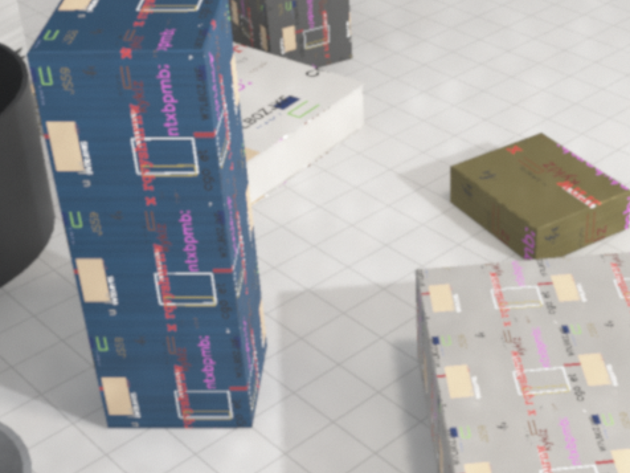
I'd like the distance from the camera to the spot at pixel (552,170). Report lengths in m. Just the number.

0.701

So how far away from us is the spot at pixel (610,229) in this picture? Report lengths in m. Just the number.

0.685

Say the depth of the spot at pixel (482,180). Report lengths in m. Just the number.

0.696

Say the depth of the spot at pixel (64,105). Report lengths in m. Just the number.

0.488

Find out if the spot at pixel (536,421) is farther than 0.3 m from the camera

Yes.

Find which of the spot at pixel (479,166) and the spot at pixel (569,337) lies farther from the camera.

spot at pixel (479,166)

